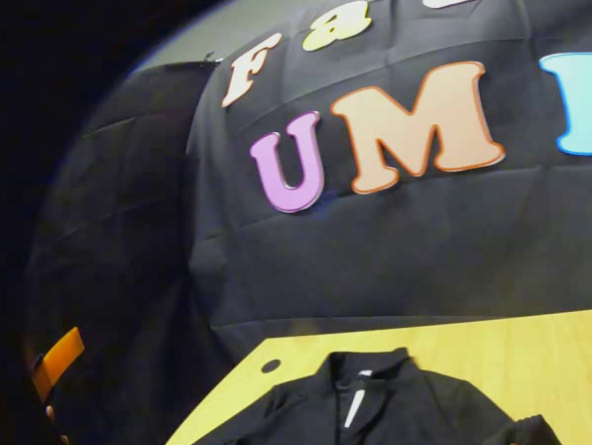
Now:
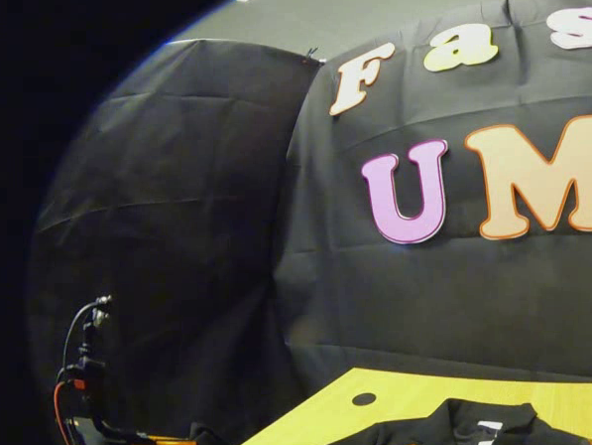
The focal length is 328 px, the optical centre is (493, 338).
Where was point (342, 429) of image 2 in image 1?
[249, 398]
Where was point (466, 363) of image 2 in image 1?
[365, 316]
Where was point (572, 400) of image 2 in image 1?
[453, 341]
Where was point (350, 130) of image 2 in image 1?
[239, 117]
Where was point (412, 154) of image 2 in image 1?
[289, 129]
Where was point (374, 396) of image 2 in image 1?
[279, 362]
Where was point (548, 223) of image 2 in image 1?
[416, 170]
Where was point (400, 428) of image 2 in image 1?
[293, 388]
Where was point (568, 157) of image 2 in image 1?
[429, 105]
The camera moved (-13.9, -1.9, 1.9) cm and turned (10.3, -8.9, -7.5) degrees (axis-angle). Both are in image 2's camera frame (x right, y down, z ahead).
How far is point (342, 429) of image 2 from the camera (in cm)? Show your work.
In image 1: (249, 398)
Lens distortion: too large to triangulate
Depth by eye ~ 53.7 cm
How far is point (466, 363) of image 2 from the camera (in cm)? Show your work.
In image 1: (365, 316)
Lens distortion: too large to triangulate
Depth by eye ~ 86.6 cm
